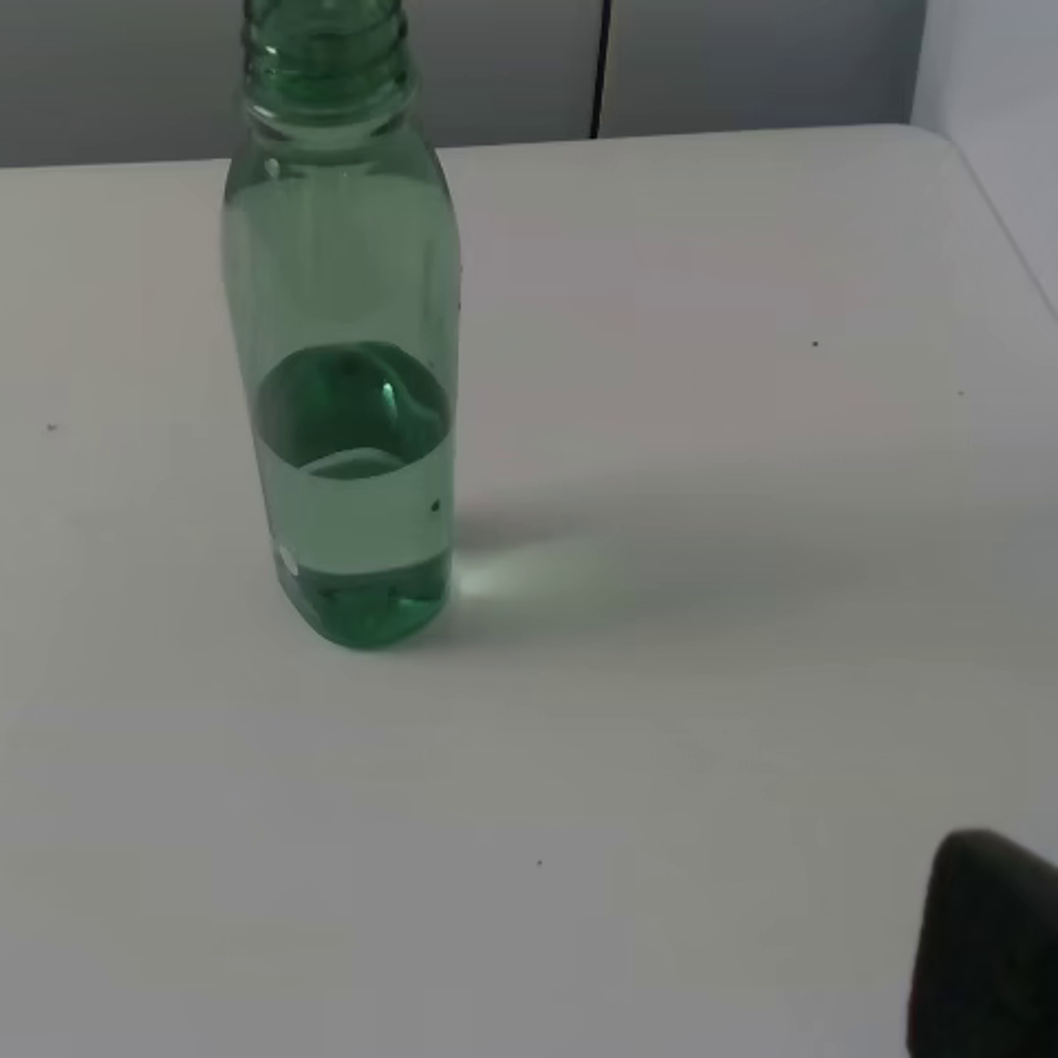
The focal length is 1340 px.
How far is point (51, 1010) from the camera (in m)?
0.38
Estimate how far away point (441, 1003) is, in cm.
38.1
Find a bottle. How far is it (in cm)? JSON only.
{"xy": [340, 219], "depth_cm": 33.9}
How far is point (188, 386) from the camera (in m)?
0.55
